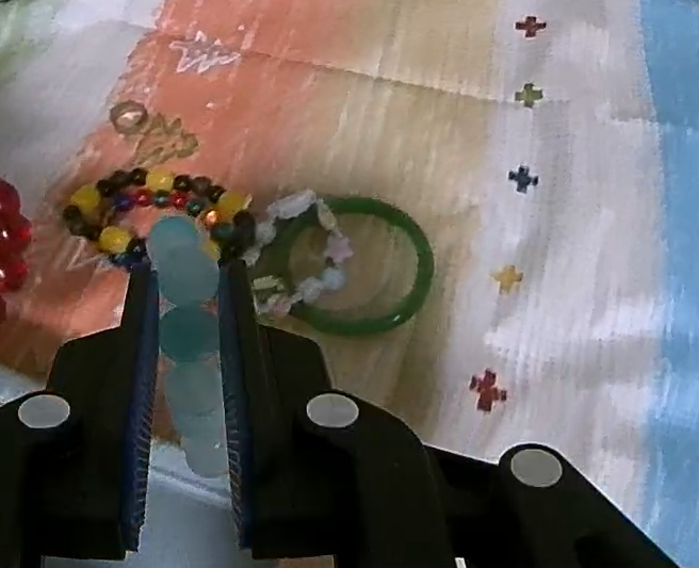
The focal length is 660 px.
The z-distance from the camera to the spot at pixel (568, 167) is 0.335 meters.
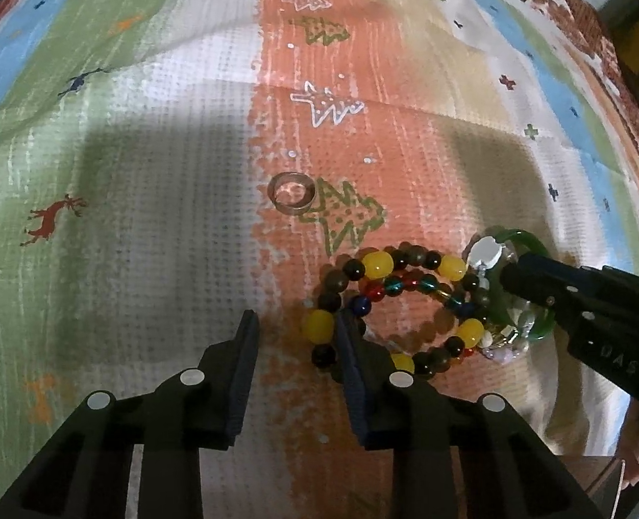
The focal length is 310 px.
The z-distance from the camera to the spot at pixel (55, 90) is 0.118 meters.
